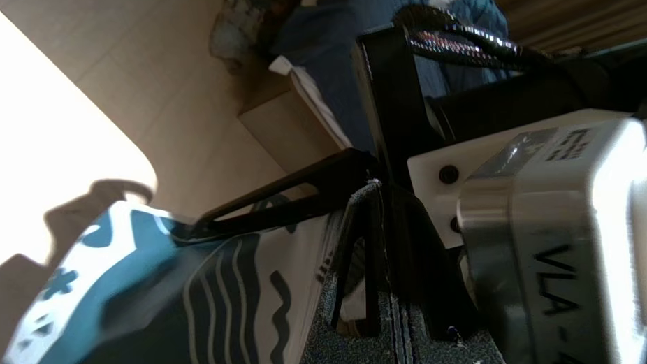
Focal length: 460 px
In this photo, of the spot at pixel 25,277 and the spot at pixel 200,8, the one closer to the camera is the spot at pixel 25,277.
Comparing how far the spot at pixel 70,37 and the spot at pixel 293,130 are from the camera, the nearer is the spot at pixel 70,37.
Looking at the spot at pixel 95,70 and the spot at pixel 23,112, the camera sits closer to the spot at pixel 23,112.
From the viewpoint of this photo, the spot at pixel 296,45 is 1084 mm away.
The estimated distance from the spot at pixel 293,130 to the spot at pixel 296,45 is 421 mm.
The distance of the spot at pixel 70,37 from the spot at pixel 95,70 is about 88 mm.
